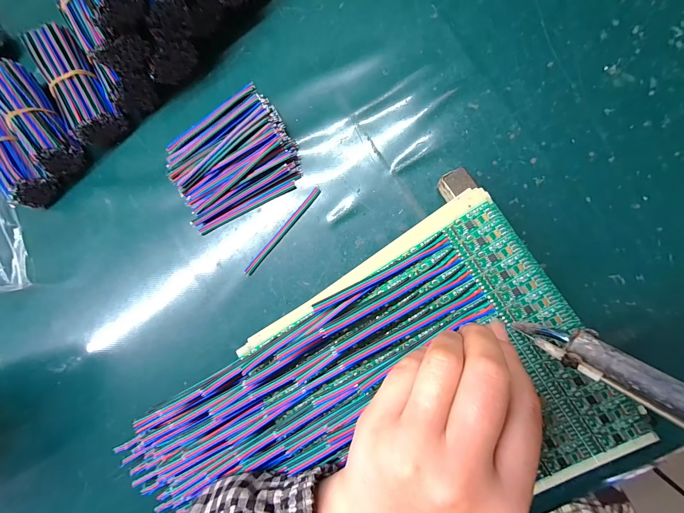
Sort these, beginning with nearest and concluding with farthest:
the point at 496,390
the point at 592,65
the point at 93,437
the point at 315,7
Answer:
1. the point at 496,390
2. the point at 592,65
3. the point at 315,7
4. the point at 93,437

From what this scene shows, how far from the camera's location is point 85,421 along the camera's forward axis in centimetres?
29.2

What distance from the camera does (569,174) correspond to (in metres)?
0.22

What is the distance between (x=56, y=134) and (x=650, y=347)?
0.50m

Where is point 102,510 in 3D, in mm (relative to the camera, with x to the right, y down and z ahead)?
(-221, 234, 280)

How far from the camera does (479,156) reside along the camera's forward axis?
23.4 centimetres

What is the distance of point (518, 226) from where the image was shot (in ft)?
0.75

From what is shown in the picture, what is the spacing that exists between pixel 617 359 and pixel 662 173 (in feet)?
0.54

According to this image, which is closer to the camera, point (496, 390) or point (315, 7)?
point (496, 390)

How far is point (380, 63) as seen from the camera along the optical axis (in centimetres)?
24.7

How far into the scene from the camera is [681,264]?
211 mm

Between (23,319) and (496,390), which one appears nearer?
(496,390)

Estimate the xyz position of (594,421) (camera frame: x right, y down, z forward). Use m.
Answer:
(0.144, 0.094, 0.173)

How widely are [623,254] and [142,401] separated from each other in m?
0.42

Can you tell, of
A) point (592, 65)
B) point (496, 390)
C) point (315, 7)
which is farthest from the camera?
point (315, 7)

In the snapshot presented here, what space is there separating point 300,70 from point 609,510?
18.88 inches

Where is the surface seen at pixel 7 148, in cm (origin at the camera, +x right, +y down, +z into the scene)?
(-30.1, -9.7, 27.3)

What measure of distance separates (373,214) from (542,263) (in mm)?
131

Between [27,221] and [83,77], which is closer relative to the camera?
[83,77]

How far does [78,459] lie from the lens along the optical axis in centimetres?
29.4

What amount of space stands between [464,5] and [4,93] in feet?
1.30

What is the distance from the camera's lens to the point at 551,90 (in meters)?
0.23

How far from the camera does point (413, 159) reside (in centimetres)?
24.1
